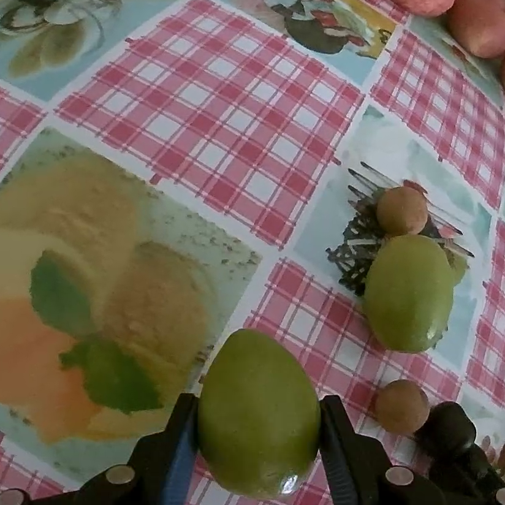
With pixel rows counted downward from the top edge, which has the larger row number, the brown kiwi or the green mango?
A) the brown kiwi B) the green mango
B

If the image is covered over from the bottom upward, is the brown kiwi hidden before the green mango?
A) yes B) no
B

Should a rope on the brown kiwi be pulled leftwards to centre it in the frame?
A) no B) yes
B

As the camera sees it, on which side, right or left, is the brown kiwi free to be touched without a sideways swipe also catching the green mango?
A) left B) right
B

